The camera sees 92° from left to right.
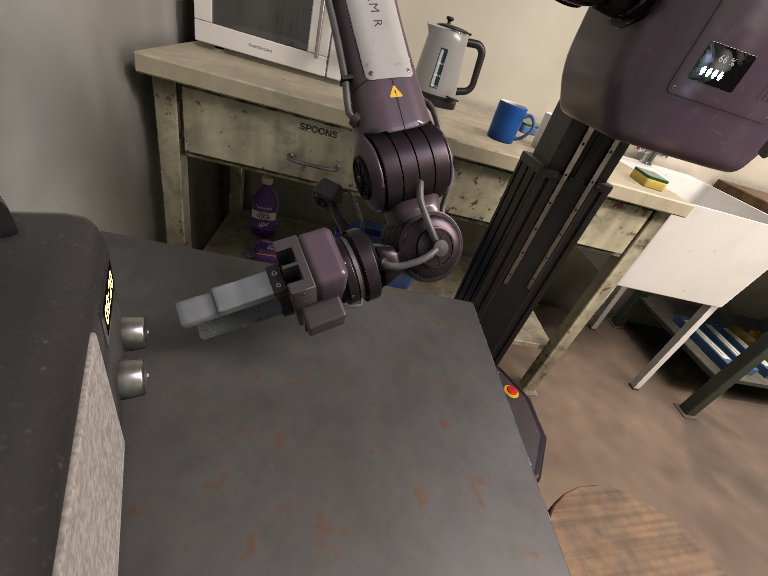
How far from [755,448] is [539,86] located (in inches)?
72.12

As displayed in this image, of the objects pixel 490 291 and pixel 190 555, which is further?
pixel 490 291

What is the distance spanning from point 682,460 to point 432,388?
1650 mm

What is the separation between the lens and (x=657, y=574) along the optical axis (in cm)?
56.4

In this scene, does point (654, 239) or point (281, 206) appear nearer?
point (654, 239)

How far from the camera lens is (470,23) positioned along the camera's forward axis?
4.414ft

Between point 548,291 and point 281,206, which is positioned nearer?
point 281,206

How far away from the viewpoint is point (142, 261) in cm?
45.0

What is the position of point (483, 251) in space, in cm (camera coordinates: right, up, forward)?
(24.2, 8.9, 90.2)

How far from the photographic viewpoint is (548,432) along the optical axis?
140.4cm

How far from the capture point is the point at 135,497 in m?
0.259

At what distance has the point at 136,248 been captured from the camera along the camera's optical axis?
1.530 feet

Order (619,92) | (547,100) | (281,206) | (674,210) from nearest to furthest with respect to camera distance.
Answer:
(619,92) < (674,210) < (547,100) < (281,206)

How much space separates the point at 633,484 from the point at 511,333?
0.864 m

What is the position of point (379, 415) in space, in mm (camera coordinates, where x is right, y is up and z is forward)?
(-4, -125, 364)

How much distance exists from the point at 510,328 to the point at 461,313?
48.3 centimetres

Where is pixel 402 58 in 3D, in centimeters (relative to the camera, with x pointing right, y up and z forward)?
(1.6, 20.2, 32.6)

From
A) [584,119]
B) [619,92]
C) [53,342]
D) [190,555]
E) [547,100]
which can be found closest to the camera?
[53,342]

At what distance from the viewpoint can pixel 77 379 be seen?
0.558 ft

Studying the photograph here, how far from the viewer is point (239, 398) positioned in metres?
0.339

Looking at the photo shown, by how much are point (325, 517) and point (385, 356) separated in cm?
18.2

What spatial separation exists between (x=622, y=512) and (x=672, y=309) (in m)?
1.833

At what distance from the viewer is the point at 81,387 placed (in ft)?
0.562
